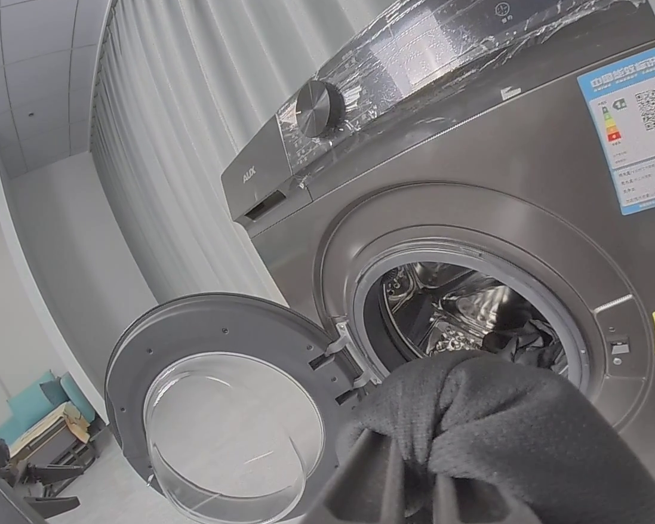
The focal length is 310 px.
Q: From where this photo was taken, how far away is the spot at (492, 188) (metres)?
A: ~0.23m
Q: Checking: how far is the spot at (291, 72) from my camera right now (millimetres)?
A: ~968mm
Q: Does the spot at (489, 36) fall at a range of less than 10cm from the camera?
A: No
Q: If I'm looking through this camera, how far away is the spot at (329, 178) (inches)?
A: ~14in
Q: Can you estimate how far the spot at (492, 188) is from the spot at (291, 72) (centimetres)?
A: ~98cm
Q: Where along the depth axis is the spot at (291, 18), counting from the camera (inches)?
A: ~34in
